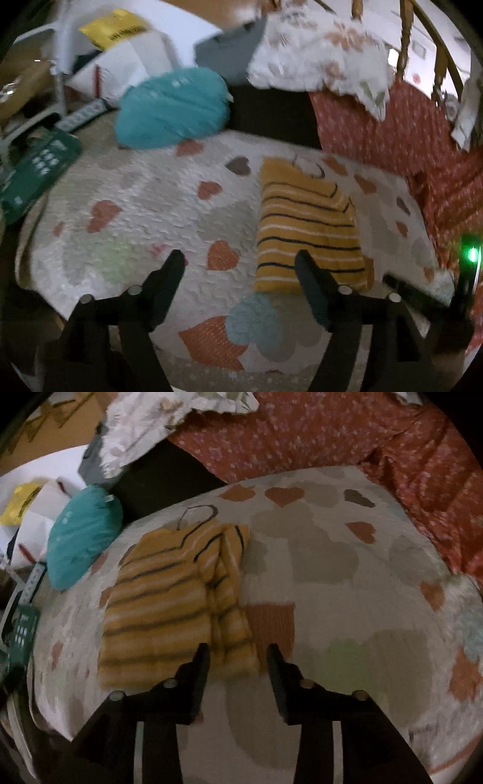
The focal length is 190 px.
The quilt near x=346, y=579 lies at roughly 23.0 centimetres from the camera.
Measured from the camera, the point at x=326, y=639 is 19.7 centimetres away.
The distance between the lens and the point at x=82, y=568 is 44.2 centimetres.
The point at x=192, y=734 and the point at x=96, y=579 differ in depth, and the closer of them is the point at x=192, y=734.
The depth of the point at x=351, y=508 is 29.4 centimetres.
The real-world distance between the quilt near x=346, y=579 and the point at x=123, y=527 is approximately 67.0 centimetres.
The distance from the camera to the point at x=395, y=602 is 18.9 centimetres.
The point at x=123, y=527 sits 52.7 centimetres from the camera.
